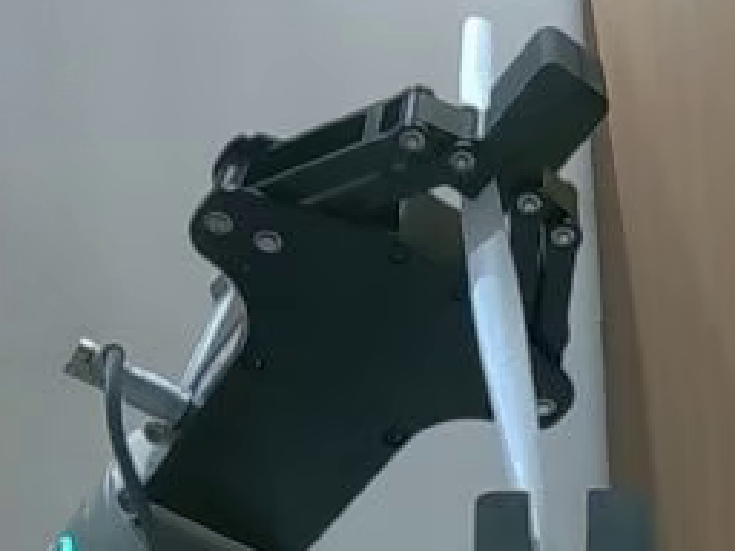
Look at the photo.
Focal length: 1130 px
Measured from the camera, the farther of the point at (225,225) and the point at (670,351) is the point at (670,351).
distance from the point at (53,517) to the point at (420,311) is roughly 0.666 m
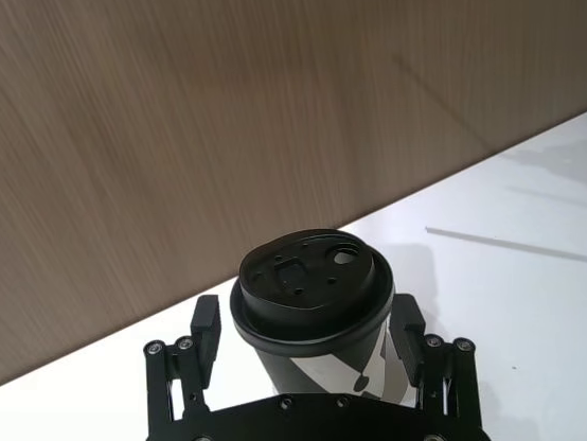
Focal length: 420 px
Measured from the camera, the farther of the point at (327,115) and the point at (213,77) is the point at (327,115).
distance from the point at (213,77) to the point at (108,251) is roughly 0.170 m
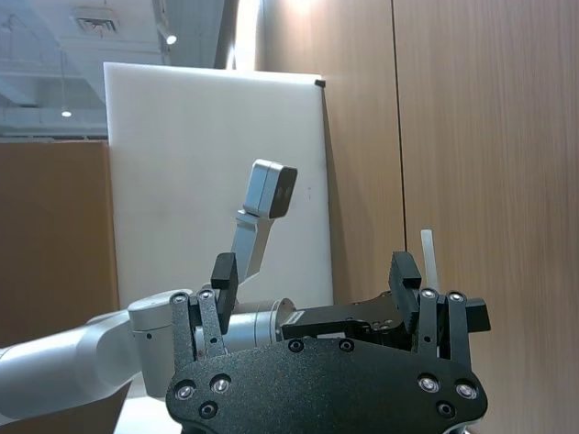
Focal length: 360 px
Measured from the camera, the farther of the point at (23,51) and the point at (365,378) is the point at (23,51).
distance from the point at (23,51) to the point at (526,59) is roughly 4.065 m
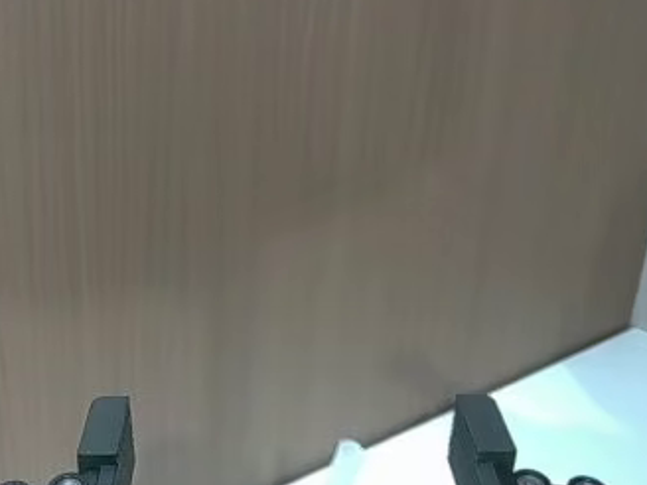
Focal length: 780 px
Measured from the camera, the farther of the point at (644,56) and the point at (576,6) is the point at (644,56).
distance from the point at (644,56) to the point at (576,6) is roughly 0.126 m
